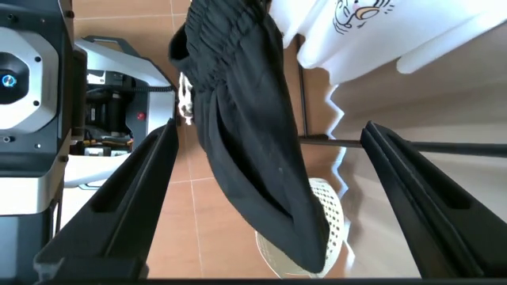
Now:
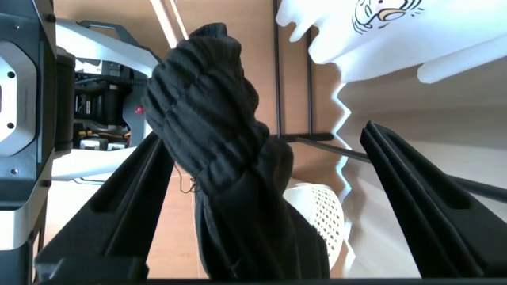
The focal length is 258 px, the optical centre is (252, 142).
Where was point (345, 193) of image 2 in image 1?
[343, 192]
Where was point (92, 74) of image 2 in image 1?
[96, 84]
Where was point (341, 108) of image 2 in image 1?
[334, 109]
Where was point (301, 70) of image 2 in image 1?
[293, 78]
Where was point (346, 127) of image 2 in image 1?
[340, 128]
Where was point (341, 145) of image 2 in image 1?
[336, 146]
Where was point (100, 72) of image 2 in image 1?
[103, 82]
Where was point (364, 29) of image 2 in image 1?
[344, 29]
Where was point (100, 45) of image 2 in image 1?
[103, 57]
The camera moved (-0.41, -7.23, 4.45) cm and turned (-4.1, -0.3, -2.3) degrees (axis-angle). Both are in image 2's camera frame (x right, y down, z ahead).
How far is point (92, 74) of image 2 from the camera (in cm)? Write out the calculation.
In image 1: (96, 84)
Lens distortion: small
With the camera's turn undone = (96, 84) rotated by (4.1, 0.3, 2.3) degrees = (98, 58)
Disparity in y = 58 - 74 = -16 px
Pixels from centre = 58 - 142 = -84 px
Depth = (focal length × move down - pixels from centre × move ahead) / disparity = (258 × (-7.23) - (-84) × 4.45) / (-16) = (-1865.34 - (-373.8)) / (-16) = -1491.54 / (-16) = 93.2 cm
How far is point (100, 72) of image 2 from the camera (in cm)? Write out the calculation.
In image 1: (103, 82)
Lens distortion: small
With the camera's turn undone = (103, 82) rotated by (4.1, 0.3, 2.3) degrees = (105, 56)
Disparity in y = 56 - 72 = -16 px
Pixels from centre = 56 - 142 = -86 px
Depth = (focal length × move down - pixels from centre × move ahead) / disparity = (258 × (-7.23) - (-86) × 4.45) / (-16) = (-1865.34 - (-382.7)) / (-16) = -1482.64 / (-16) = 92.7 cm
